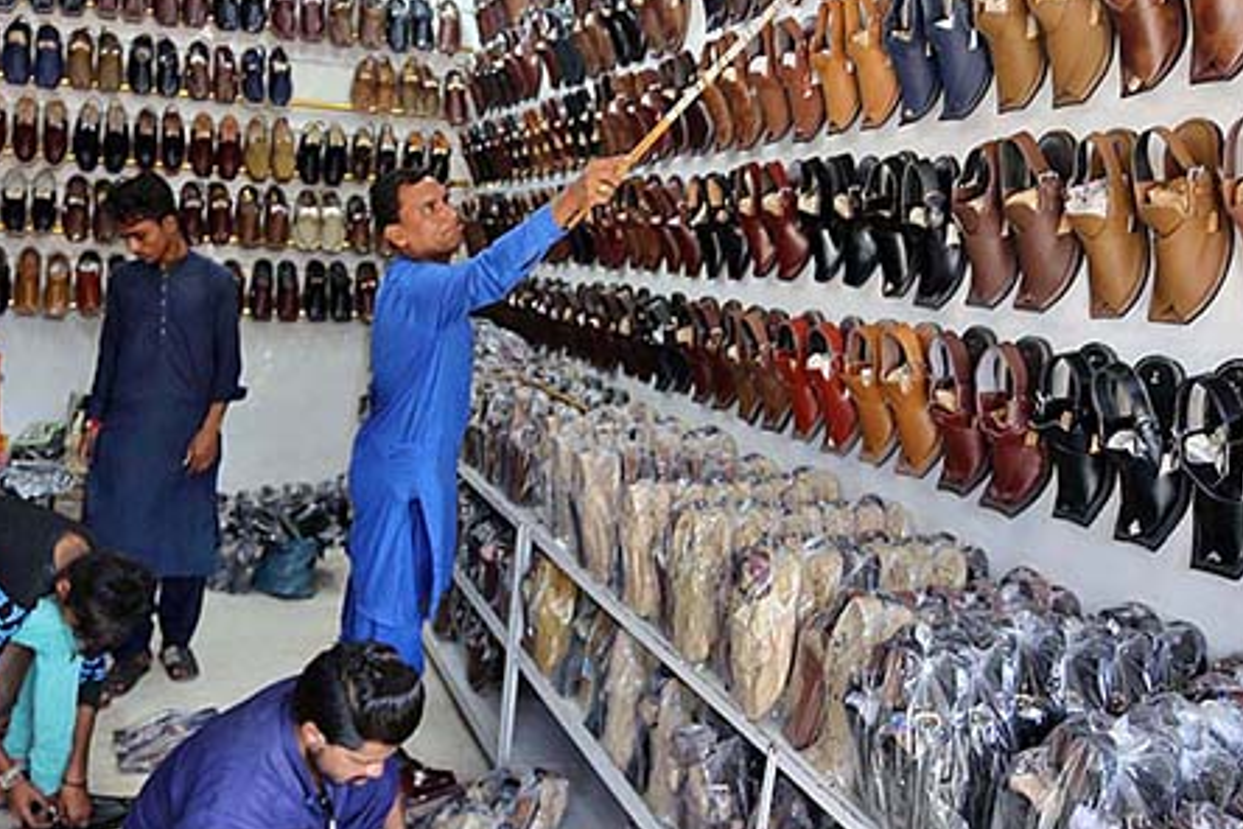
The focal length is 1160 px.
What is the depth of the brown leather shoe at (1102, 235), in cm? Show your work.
Edge pixels: (1094, 133), (1118, 319)
Physical span parallel to the image plane ≈ 34.0 cm
Span in pixels = √((1118 − 1094)² + (319 − 133)²) = 188 px
Depth = focal length × physical span ÷ span in pixels = 1160 × 34.0 ÷ 188 = 209.8 cm
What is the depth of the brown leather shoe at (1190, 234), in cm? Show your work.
Edge pixels: (1177, 123), (1196, 319)
Physical span parallel to the image plane ≈ 32.9 cm
Span in pixels = √((1196 − 1177)² + (319 − 123)²) = 197 px
Depth = focal length × physical span ÷ span in pixels = 1160 × 32.9 ÷ 197 = 193.7 cm
